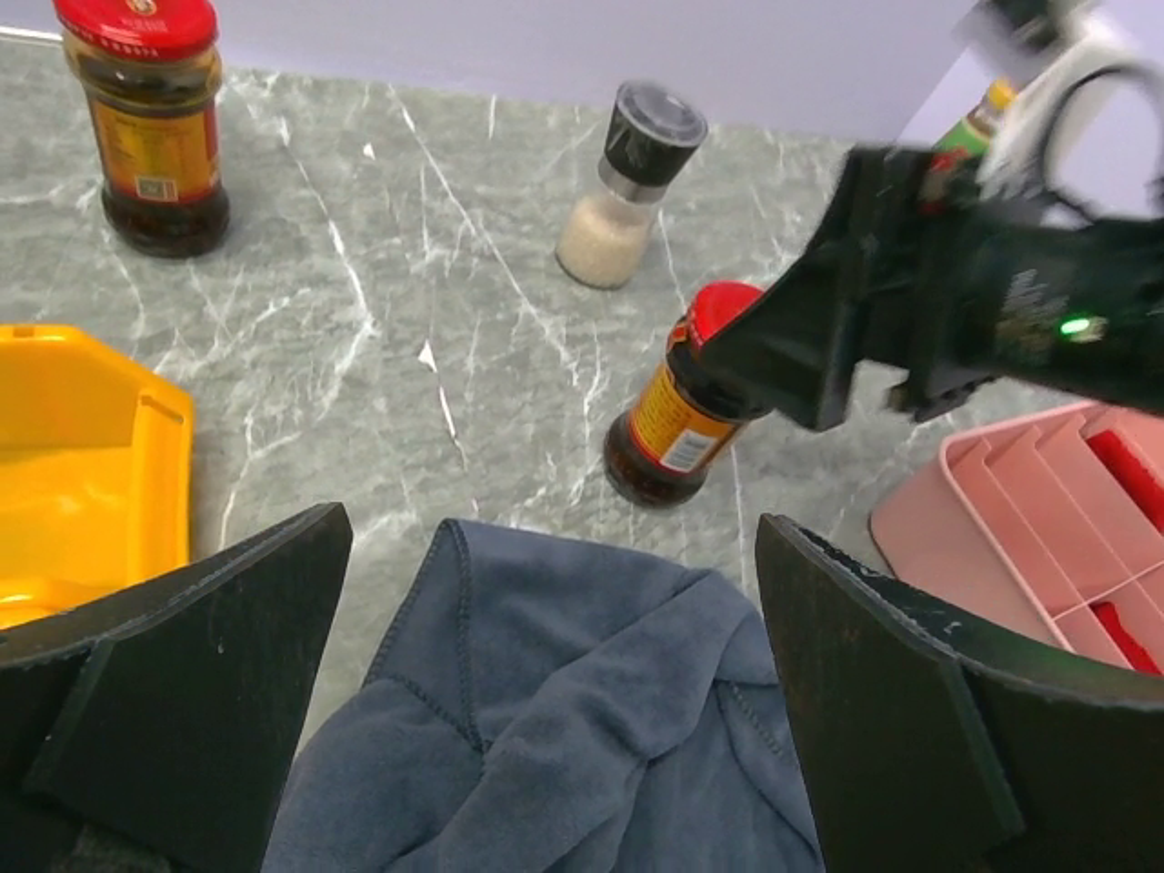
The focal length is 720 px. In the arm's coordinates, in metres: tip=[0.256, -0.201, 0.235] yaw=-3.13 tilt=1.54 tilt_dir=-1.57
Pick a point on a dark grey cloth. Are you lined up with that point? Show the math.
Dark grey cloth: pixel (546, 728)
Going straight down, the gripper lands at: (402, 747)
Offset right in the picture ≈ 0.053 m
Offset up in the picture ≈ 0.006 m
Picture right, in the arm's axes = (cos(yaw), sin(yaw)) = (cos(-3.13), sin(-3.13)) = (-1.000, -0.012)
Picture up, in the arm's axes = (-sin(yaw), cos(yaw)) = (0.012, -1.000)
Move = offset right · picture right + offset up · picture up = 0.053 · (-1.000, -0.012) + 0.006 · (0.012, -1.000) = (-0.053, -0.007) m
Target = tip + move = (0.256, -0.201) + (-0.053, -0.007) = (0.203, -0.208) m
Distance to move = √((-0.053)² + (-0.007)²) = 0.053 m
Lined up (within 0.02 m)? 0.053 ≥ 0.02, so no
